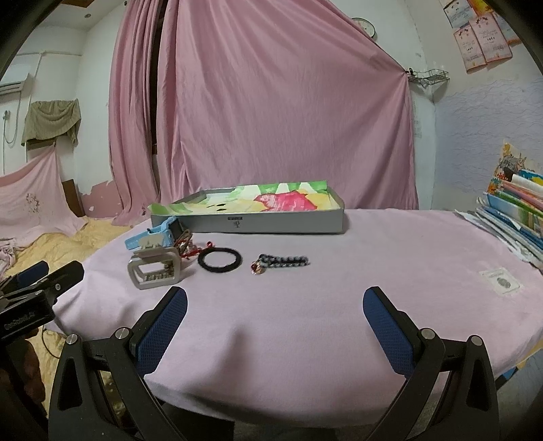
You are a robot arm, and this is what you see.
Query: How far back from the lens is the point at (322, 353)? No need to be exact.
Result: 12 centimetres, roughly.
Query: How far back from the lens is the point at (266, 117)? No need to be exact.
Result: 104 centimetres, roughly.
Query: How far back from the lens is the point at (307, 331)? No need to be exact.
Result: 15 centimetres, roughly.
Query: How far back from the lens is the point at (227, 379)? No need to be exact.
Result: 11 centimetres, roughly.
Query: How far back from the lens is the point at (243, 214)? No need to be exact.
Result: 31 centimetres, roughly.
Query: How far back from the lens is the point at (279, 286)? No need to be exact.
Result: 20 centimetres, roughly.
